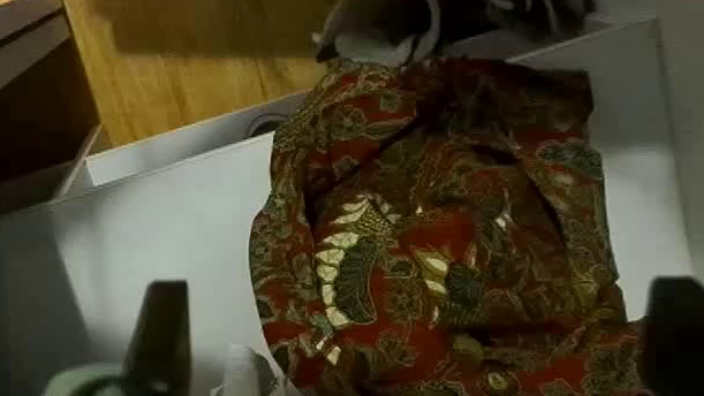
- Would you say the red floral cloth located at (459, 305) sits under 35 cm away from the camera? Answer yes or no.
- No
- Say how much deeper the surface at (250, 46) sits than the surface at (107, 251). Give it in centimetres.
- 23 cm
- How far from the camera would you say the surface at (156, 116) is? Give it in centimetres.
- 116 cm
